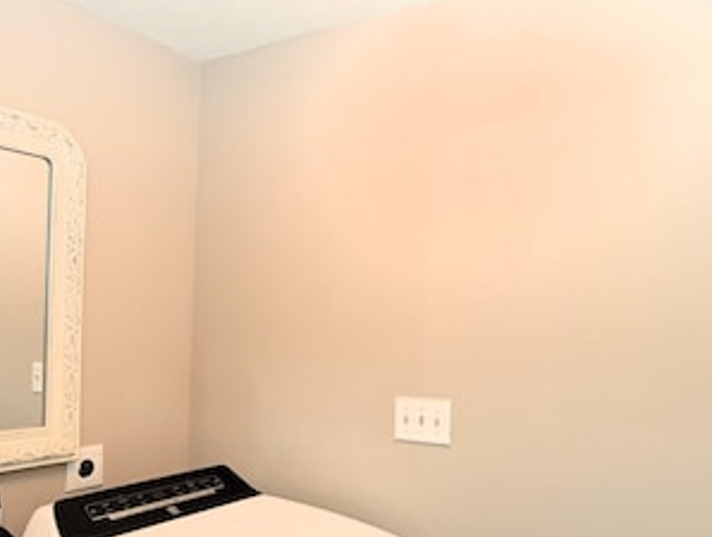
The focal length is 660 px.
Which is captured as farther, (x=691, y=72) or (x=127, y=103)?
(x=127, y=103)

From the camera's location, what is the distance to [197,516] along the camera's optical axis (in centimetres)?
166

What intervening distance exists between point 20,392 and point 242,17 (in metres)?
1.20

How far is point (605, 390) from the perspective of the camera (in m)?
1.49

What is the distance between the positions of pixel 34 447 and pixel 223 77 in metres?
1.28

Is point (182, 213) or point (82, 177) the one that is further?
point (182, 213)

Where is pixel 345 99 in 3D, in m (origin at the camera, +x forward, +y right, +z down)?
(1.94, -0.04, -0.47)

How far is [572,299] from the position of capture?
60.9 inches

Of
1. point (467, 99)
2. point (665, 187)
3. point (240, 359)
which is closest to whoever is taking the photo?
point (665, 187)

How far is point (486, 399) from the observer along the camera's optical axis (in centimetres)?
163

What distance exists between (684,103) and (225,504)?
4.90ft

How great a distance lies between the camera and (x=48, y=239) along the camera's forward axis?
5.75ft

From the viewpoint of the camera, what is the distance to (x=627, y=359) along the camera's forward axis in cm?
147

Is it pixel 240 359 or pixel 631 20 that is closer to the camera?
pixel 631 20

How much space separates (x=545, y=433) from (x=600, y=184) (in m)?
0.58

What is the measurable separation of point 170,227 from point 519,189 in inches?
43.4

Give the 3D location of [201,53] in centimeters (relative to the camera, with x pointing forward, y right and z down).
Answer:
(219, -50, -68)

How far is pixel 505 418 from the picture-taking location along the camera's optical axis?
5.25 feet

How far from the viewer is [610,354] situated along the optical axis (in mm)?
1492

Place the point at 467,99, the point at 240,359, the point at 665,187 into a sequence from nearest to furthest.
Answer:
the point at 665,187 < the point at 467,99 < the point at 240,359

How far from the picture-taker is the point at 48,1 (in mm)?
1818

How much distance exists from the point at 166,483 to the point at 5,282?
68 centimetres

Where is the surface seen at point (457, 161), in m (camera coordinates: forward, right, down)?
(1.73, 0.25, -0.26)
